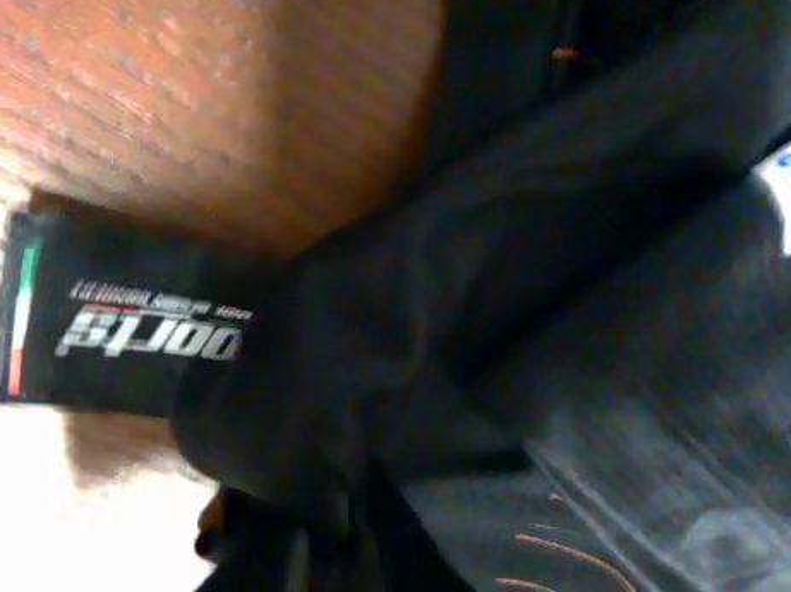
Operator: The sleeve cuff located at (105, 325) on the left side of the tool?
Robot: yep
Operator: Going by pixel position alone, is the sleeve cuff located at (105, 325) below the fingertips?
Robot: nope
